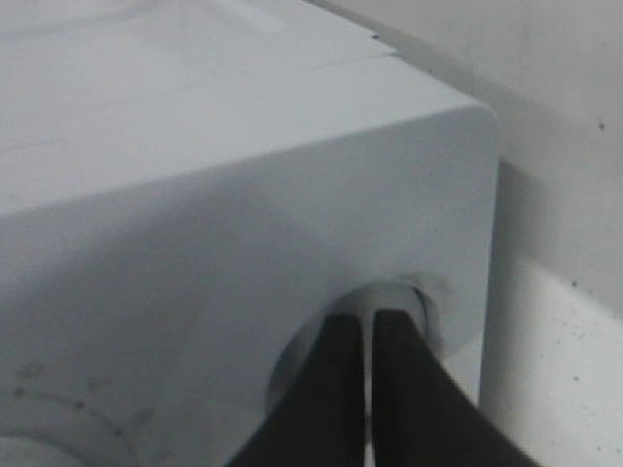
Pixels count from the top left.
Pick the nearer of the spot at [519, 270] and the spot at [425, 420]. spot at [425, 420]
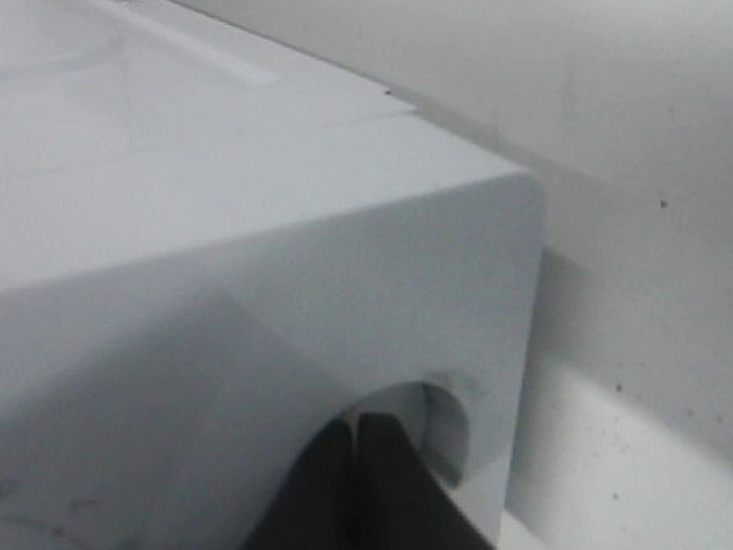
Pick the nearer of the spot at [387, 114] and the spot at [387, 517]. spot at [387, 517]
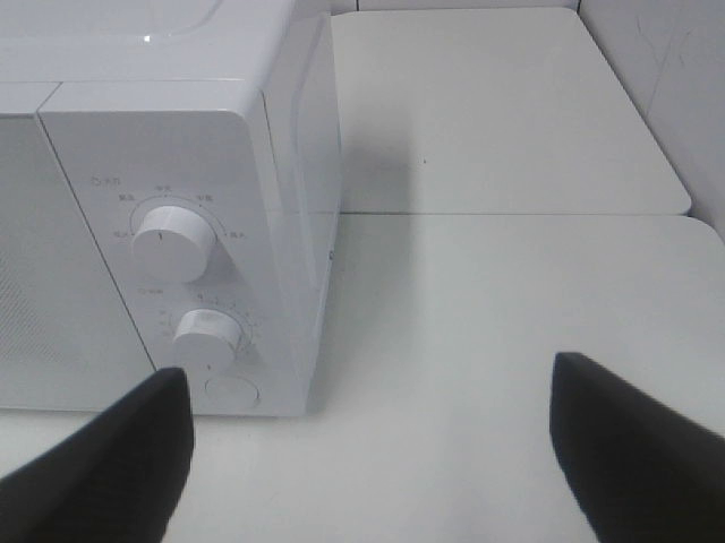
Pick the nearer of the spot at [37, 371] and the spot at [144, 42]. spot at [144, 42]
